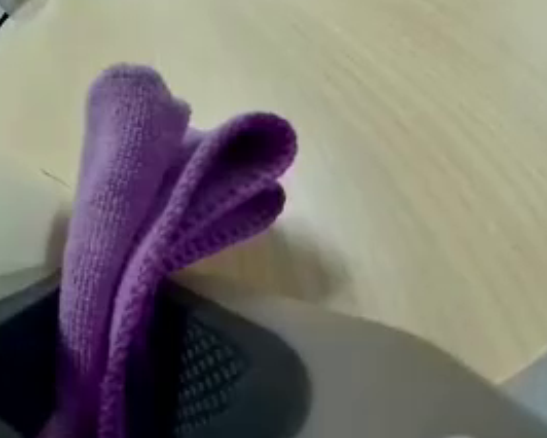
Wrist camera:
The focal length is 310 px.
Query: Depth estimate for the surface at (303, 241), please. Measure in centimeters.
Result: 14.4
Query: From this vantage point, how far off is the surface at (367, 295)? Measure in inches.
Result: 5.1
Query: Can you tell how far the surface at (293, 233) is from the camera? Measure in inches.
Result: 5.8
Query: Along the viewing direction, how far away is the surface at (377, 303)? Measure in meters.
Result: 0.128
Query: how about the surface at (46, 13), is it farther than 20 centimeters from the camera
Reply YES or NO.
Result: YES
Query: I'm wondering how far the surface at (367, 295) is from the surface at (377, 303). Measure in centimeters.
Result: 0.5
